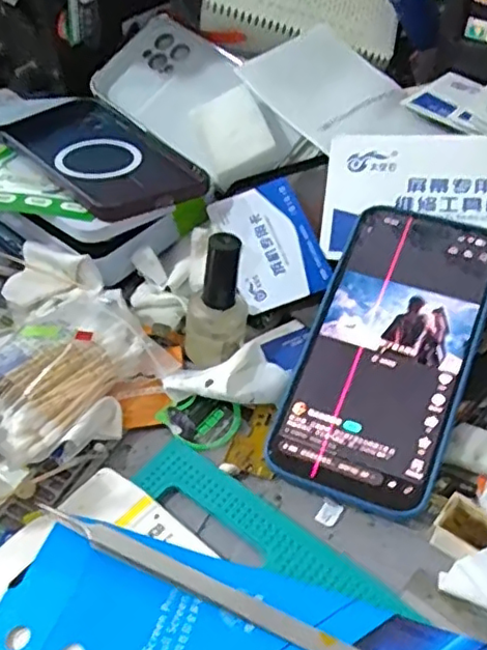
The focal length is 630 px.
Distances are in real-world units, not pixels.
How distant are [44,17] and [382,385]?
0.384 meters

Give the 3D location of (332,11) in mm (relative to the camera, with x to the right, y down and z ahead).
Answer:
(65, -227, 475)

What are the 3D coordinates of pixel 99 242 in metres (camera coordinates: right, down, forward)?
(-0.081, -0.046, 0.359)

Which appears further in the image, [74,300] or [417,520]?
[74,300]

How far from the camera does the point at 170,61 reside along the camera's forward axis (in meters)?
0.483

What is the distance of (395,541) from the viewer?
282 mm

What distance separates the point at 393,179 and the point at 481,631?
0.809 ft

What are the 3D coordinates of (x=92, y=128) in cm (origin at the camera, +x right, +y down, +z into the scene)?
(-10.8, -14.0, 46.2)

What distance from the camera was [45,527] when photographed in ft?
0.934

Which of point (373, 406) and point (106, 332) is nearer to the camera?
point (373, 406)

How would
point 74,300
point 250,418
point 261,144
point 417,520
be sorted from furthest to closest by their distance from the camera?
point 261,144
point 74,300
point 250,418
point 417,520

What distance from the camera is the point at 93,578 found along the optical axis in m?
0.263

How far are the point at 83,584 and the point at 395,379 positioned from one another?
0.570ft

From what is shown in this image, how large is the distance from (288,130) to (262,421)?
0.676 feet

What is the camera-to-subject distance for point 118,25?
509 millimetres

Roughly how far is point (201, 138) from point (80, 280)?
0.436 feet

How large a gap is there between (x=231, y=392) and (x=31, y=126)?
0.264 metres

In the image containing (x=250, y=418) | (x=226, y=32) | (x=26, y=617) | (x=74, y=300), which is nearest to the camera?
(x=26, y=617)

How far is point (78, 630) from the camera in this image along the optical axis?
246 mm

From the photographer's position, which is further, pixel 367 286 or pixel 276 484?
pixel 367 286

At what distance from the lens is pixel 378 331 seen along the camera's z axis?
32.4 cm

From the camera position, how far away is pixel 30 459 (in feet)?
0.967

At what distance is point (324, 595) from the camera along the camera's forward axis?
258 mm
